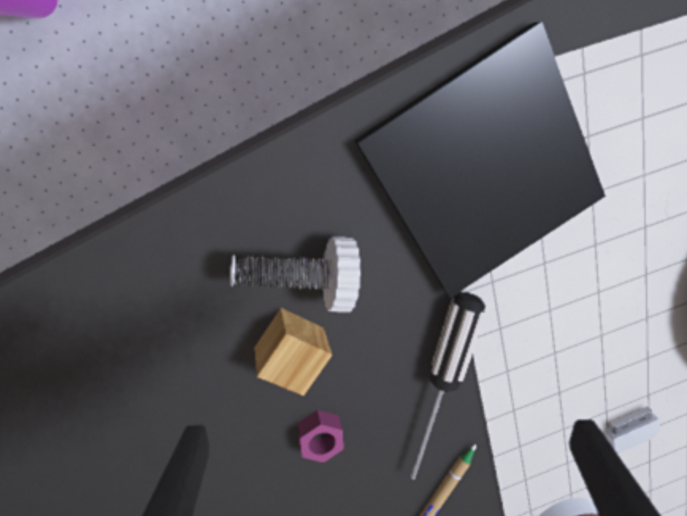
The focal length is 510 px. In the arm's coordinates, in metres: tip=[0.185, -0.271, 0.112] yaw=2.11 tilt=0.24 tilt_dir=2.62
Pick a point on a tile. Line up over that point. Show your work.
Tile: at (486, 161)
Where the gripper would land: (308, 233)
Offset right in the picture ≈ 0.095 m
Offset up in the picture ≈ 0.035 m
Picture right, in the arm's axes = (cos(yaw), sin(yaw)) = (cos(2.11), sin(2.11)) = (-0.513, 0.858)
Picture up, in the arm's axes = (-sin(yaw), cos(yaw)) = (-0.858, -0.513)
Move = offset right · picture right + offset up · picture up = 0.095 · (-0.513, 0.858) + 0.035 · (-0.858, -0.513) = (-0.079, 0.064) m
Target = tip + move = (0.185, -0.271) + (-0.079, 0.064) = (0.106, -0.207) m
Distance to move = √((-0.079)² + 0.064²) = 0.102 m
Lined up already (within 0.02 m)? 0.102 ≥ 0.02, so no
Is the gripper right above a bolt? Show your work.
Bolt: at (308, 273)
Where the gripper would land: (308, 233)
Offset right in the picture ≈ -0.004 m
Offset up in the picture ≈ -0.012 m
Picture right, in the arm's axes = (cos(yaw), sin(yaw)) = (cos(2.11), sin(2.11)) = (-0.513, 0.858)
Picture up, in the arm's axes = (-sin(yaw), cos(yaw)) = (-0.858, -0.513)
Move = offset right · picture right + offset up · picture up = -0.004 · (-0.513, 0.858) + (-0.012) · (-0.858, -0.513) = (0.012, 0.003) m
Target = tip + move = (0.185, -0.271) + (0.012, 0.003) = (0.197, -0.268) m
Distance to move = √(0.012² + 0.003²) = 0.012 m
Lined up (within 0.02 m)? 0.012 < 0.02, so yes
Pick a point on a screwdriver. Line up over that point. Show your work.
Screwdriver: at (454, 351)
Where the gripper would land: (308, 233)
Offset right in the picture ≈ 0.080 m
Offset up in the picture ≈ -0.073 m
Picture right, in the arm's axes = (cos(yaw), sin(yaw)) = (cos(2.11), sin(2.11)) = (-0.513, 0.858)
Picture up, in the arm's axes = (-sin(yaw), cos(yaw)) = (-0.858, -0.513)
Move = offset right · picture right + offset up · picture up = 0.080 · (-0.513, 0.858) + (-0.073) · (-0.858, -0.513) = (0.022, 0.106) m
Target = tip + move = (0.185, -0.271) + (0.022, 0.106) = (0.207, -0.165) m
Distance to move = √(0.022² + 0.106²) = 0.108 m
Lined up already (within 0.02 m)? 0.108 ≥ 0.02, so no
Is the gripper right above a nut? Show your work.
Nut: at (324, 443)
Where the gripper would land: (308, 233)
Offset right in the picture ≈ 0.004 m
Offset up in the picture ≈ -0.140 m
Picture right, in the arm's axes = (cos(yaw), sin(yaw)) = (cos(2.11), sin(2.11)) = (-0.513, 0.858)
Picture up, in the arm's axes = (-sin(yaw), cos(yaw)) = (-0.858, -0.513)
Move = offset right · picture right + offset up · picture up = 0.004 · (-0.513, 0.858) + (-0.140) · (-0.858, -0.513) = (0.118, 0.075) m
Target = tip + move = (0.185, -0.271) + (0.118, 0.075) = (0.303, -0.196) m
Distance to move = √(0.118² + 0.075²) = 0.140 m
Lined up (within 0.02 m)? 0.140 ≥ 0.02, so no
